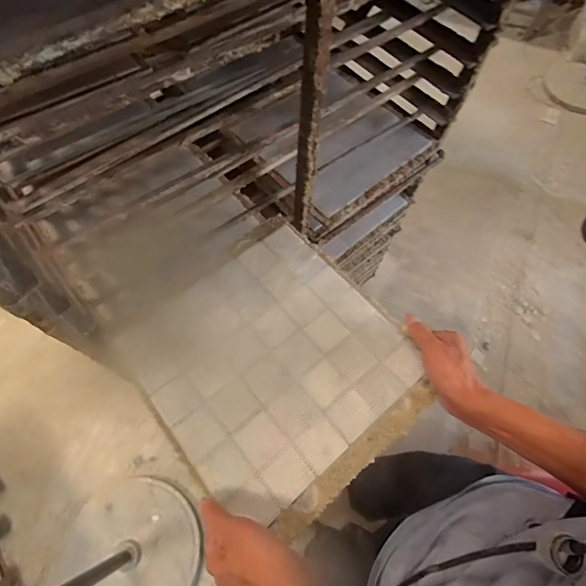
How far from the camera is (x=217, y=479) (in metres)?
0.400

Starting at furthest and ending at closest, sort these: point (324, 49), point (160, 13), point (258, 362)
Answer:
point (258, 362), point (324, 49), point (160, 13)

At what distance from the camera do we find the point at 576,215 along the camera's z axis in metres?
1.416

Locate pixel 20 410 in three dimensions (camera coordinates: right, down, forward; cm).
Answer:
(-81.3, 35.0, 110.4)

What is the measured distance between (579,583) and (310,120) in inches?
18.11

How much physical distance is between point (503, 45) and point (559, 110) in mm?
438

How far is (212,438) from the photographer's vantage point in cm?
42.3

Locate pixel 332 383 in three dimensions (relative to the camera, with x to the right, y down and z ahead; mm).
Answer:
(49, 112, 457)

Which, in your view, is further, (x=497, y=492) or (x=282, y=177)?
(x=282, y=177)

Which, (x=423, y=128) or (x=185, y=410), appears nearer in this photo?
(x=185, y=410)

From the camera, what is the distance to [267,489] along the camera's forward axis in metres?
0.397

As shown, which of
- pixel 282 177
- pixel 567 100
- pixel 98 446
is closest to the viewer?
pixel 282 177

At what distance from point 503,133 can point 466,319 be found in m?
0.887

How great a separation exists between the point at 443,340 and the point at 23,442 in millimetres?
1184

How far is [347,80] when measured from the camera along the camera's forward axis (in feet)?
2.631

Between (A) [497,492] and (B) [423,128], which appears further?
(B) [423,128]

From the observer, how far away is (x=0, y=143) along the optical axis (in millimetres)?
281

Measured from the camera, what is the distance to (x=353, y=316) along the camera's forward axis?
498mm

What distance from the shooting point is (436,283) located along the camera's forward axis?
1.362 metres

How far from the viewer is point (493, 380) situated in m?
1.199

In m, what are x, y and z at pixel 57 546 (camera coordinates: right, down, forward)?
(-0.623, 0.670, 0.979)

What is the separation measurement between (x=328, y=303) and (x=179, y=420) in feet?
0.779

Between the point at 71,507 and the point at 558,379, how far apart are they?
151.6 centimetres
